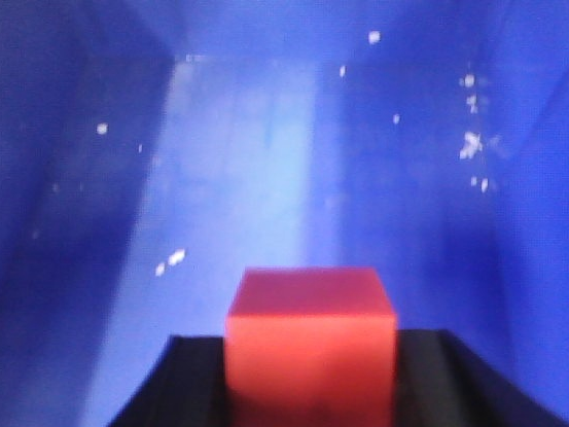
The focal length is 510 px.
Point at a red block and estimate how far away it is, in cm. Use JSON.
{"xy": [310, 342], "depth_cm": 9.8}
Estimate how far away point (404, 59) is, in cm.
40.3
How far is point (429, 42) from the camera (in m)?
0.390
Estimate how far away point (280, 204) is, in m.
0.344
